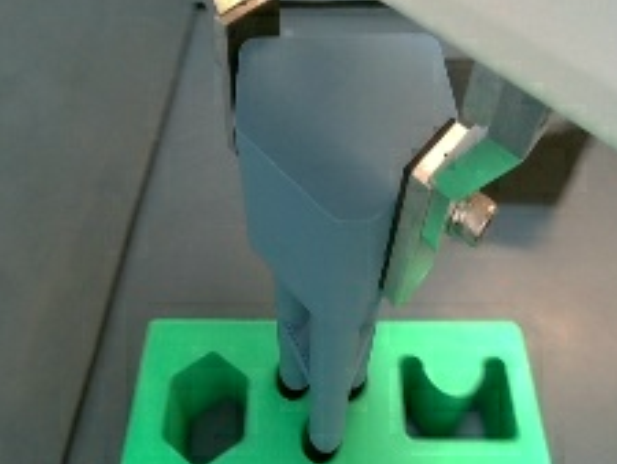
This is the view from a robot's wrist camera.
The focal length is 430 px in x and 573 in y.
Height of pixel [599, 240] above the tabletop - 0 millimeters
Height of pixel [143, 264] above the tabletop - 0 millimeters
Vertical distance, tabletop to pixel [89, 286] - 18 millimeters
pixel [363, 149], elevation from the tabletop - 186 millimeters
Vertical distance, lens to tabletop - 277 millimeters
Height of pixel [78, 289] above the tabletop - 24 millimeters
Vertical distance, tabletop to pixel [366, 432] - 48 millimeters
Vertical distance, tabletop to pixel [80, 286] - 23 millimeters
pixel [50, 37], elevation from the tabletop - 89 millimeters
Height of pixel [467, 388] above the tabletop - 49 millimeters
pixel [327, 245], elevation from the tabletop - 170 millimeters
